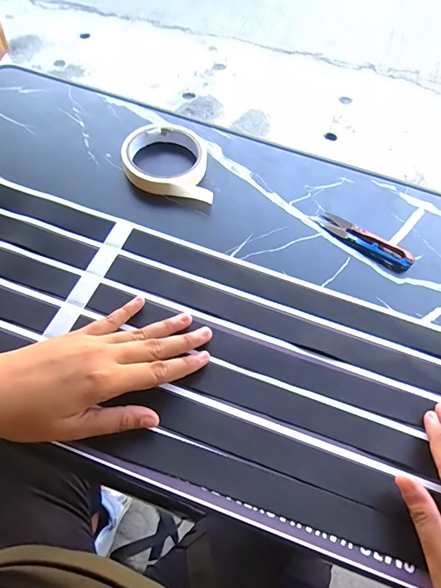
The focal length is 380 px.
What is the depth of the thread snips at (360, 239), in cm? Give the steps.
Edge pixels: (321, 217), (410, 267)
Physical size ≈ 10.9 cm
Size in the image = sqrt((410 - 321)^2 + (267 - 217)^2) = 102 px
Depth = focal length * physical size / size in the image = 380 * 10.9 / 102 = 40.6 cm
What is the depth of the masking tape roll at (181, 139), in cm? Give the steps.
Edge pixels: (122, 163), (207, 163)
Physical size ≈ 9.6 cm
Size in the image = 207 - 122 = 85 px
Depth = focal length * physical size / size in the image = 380 * 9.6 / 85 = 42.9 cm
